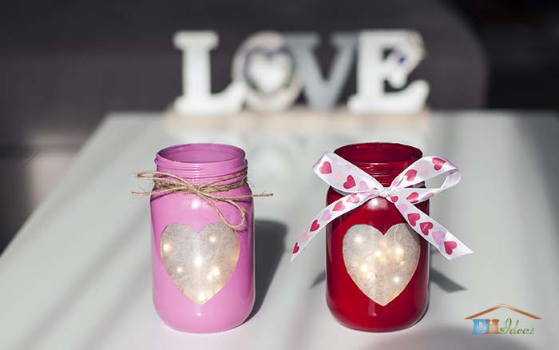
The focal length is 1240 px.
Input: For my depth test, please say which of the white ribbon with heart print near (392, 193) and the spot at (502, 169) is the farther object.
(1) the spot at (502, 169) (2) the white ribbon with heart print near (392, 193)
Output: 1
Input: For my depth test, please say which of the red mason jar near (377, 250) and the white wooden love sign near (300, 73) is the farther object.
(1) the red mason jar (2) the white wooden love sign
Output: 2
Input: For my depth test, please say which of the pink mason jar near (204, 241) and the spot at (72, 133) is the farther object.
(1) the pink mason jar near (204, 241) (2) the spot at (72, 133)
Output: 2
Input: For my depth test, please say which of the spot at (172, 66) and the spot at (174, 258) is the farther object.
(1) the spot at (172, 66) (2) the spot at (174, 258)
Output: 1
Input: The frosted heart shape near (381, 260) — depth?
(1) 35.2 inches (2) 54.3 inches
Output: 1
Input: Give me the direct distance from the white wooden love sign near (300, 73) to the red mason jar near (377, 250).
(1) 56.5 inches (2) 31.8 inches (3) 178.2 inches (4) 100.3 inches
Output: 2
